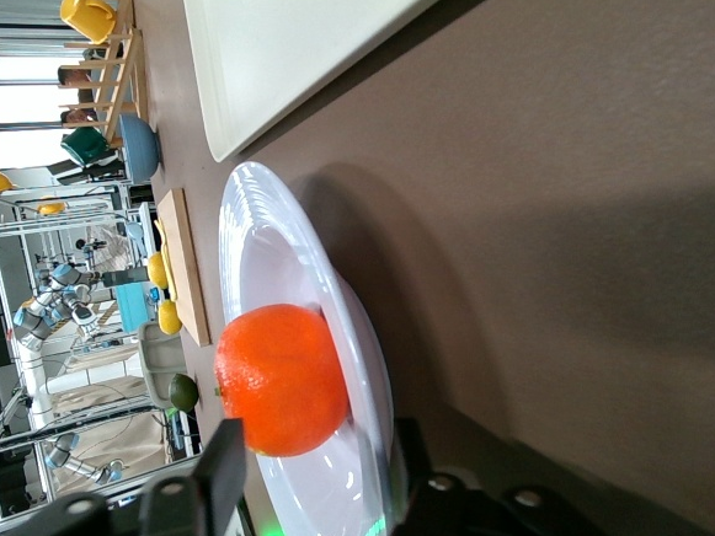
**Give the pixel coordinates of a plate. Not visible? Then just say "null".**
column 261, row 240

